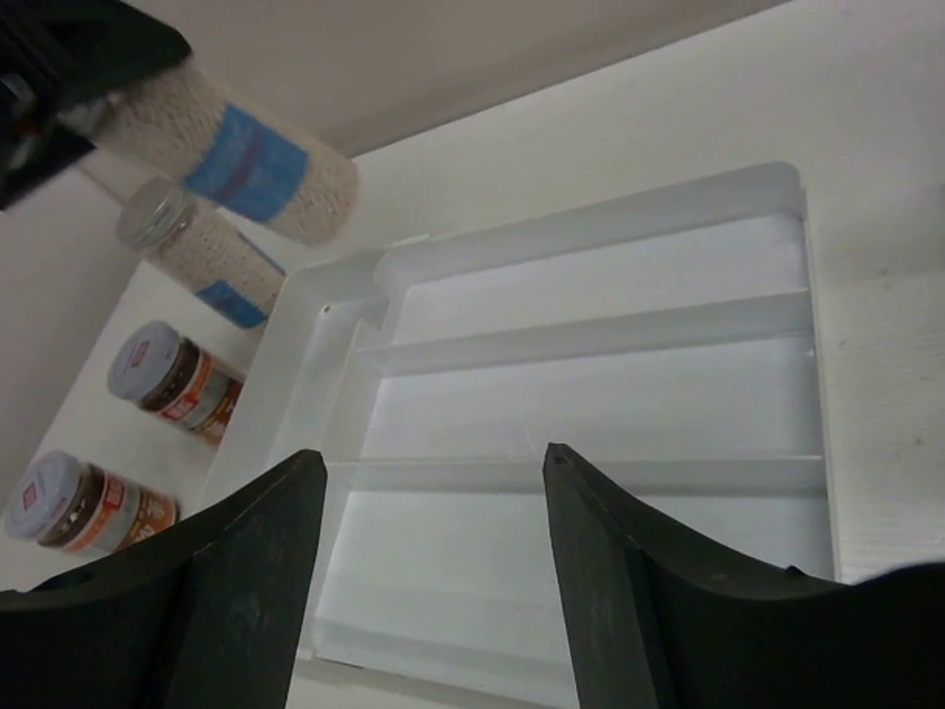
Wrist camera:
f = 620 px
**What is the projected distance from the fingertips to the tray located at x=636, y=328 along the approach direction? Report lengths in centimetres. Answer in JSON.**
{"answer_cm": 14.6}

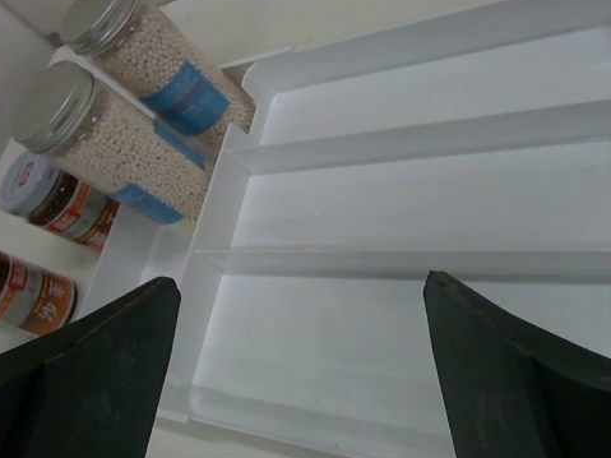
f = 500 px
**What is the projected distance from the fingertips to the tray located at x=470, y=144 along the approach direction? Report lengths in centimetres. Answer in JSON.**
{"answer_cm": 14.7}

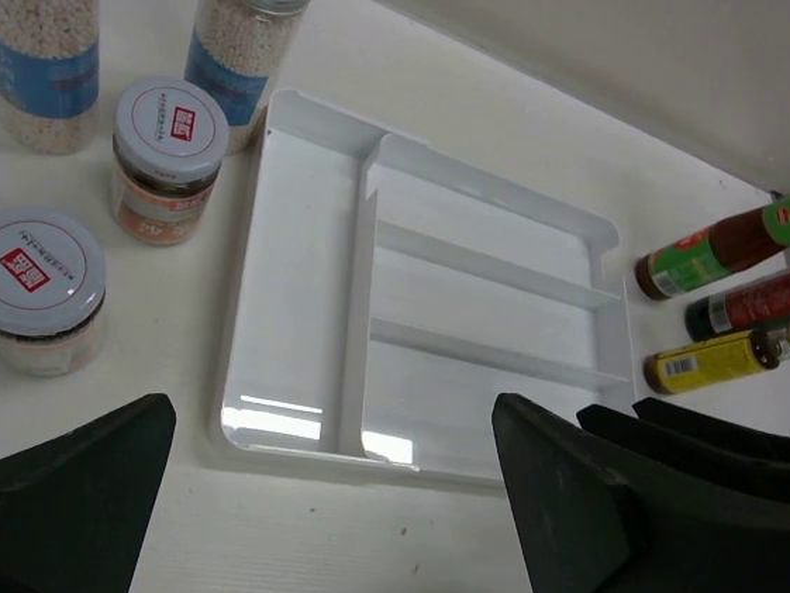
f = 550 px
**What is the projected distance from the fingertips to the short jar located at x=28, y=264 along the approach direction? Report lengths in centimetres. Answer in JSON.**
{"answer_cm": 10.6}

